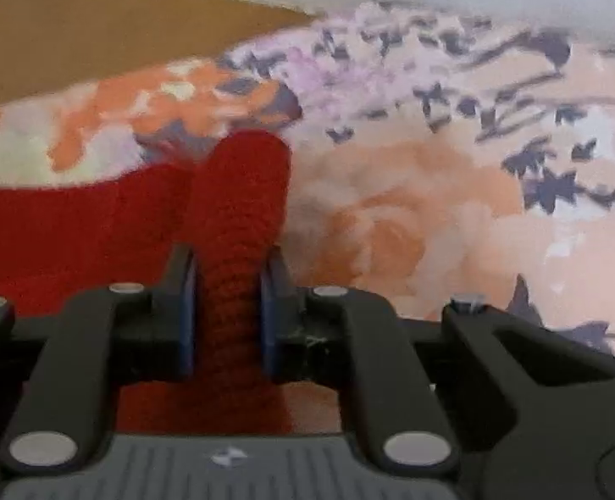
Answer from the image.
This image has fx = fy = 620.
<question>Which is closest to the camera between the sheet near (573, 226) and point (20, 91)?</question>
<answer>The sheet near (573, 226), I think.</answer>
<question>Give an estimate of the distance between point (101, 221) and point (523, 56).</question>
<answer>approx 6.9 in</answer>
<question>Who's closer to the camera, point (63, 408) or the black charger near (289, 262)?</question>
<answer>I can't tell, because I don't see any black charger.</answer>
